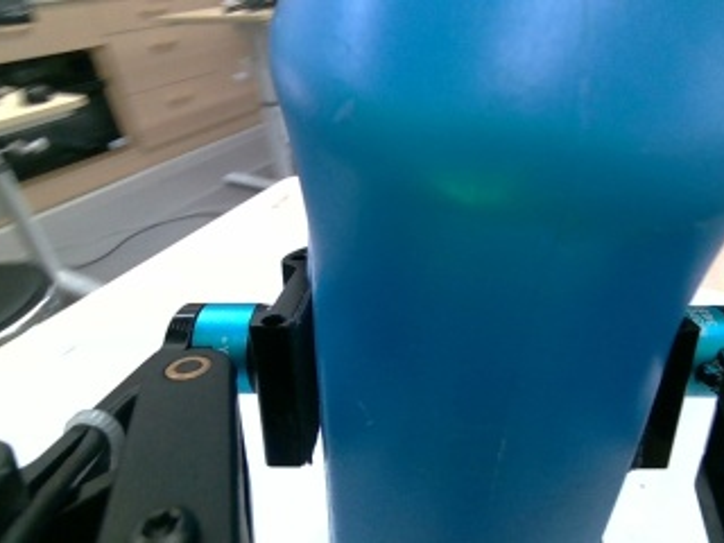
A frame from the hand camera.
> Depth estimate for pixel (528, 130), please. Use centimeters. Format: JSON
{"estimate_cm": 4.1}
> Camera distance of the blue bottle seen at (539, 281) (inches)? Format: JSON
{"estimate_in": 2.0}
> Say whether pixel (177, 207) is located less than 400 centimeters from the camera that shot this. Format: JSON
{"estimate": true}
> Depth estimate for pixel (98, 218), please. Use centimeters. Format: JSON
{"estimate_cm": 190.9}
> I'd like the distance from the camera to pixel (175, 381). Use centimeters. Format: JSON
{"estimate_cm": 7.1}
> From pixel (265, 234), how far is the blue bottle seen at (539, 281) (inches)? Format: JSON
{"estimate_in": 17.6}
